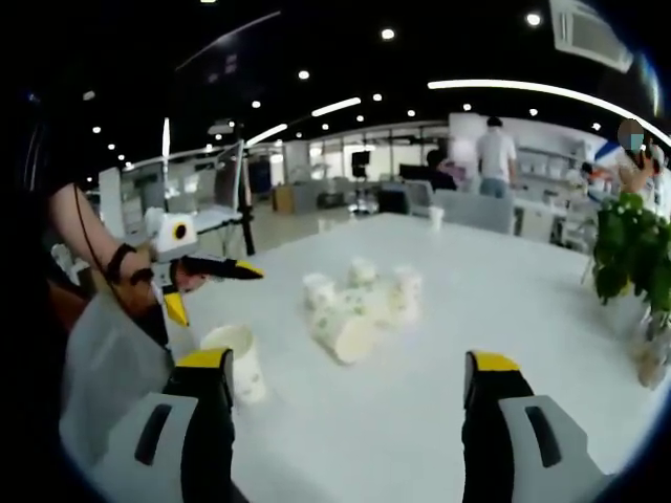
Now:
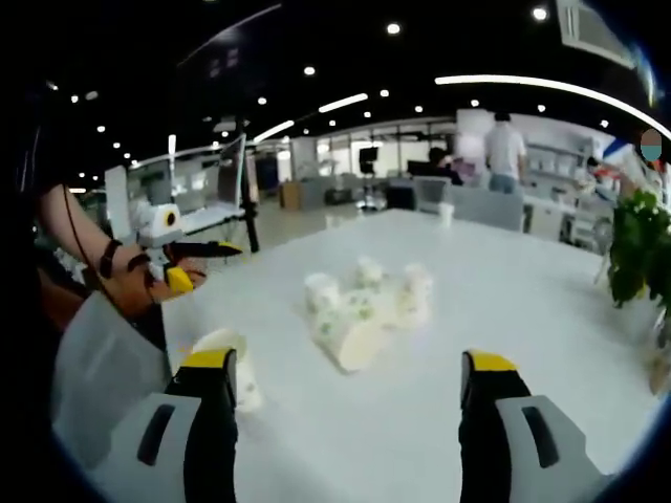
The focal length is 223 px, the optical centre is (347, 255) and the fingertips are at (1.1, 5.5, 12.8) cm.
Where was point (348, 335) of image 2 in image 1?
[344, 331]
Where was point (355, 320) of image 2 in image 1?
[350, 315]
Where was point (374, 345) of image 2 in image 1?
[369, 340]
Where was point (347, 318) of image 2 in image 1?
[343, 314]
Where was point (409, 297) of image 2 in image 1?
[399, 295]
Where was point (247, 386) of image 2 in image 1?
[253, 376]
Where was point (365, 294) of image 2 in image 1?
[359, 293]
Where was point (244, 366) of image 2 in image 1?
[250, 356]
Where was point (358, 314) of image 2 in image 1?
[352, 311]
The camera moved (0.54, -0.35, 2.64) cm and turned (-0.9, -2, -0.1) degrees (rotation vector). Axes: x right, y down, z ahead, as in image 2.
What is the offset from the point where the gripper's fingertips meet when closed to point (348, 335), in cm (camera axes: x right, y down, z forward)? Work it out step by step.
Match in image 1: (344, 331)
Lens distortion: small
Without the rotation = (344, 331) rotated by (0.9, 2, 0.1) degrees = (352, 327)
Shift in y = 327 − 335 = -8 px, too small to triangulate
Depth ≈ 25.8 cm
Right of the camera ≈ 0.2 cm
Down from the camera ≈ 9.8 cm
Offset = (right, down, depth) − fingertips = (0.2, 9.8, 25.8) − (1.1, 5.5, 12.8) = (-0.9, 4.3, 13.0) cm
Between the fingers? no
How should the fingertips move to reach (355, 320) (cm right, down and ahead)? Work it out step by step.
Match in image 1: (350, 315)
Lens distortion: small
Without the rotation = (350, 315) rotated by (0.9, 2, 0.1) degrees = (358, 311)
Shift in y = 311 − 320 = -9 px, too small to triangulate
Depth ≈ 27.9 cm
Right of the camera ≈ 1.1 cm
Down from the camera ≈ 8.4 cm
Offset = (right, down, depth) − fingertips = (1.1, 8.4, 27.9) − (1.1, 5.5, 12.8) = (0.0, 2.9, 15.1) cm
Between the fingers? no
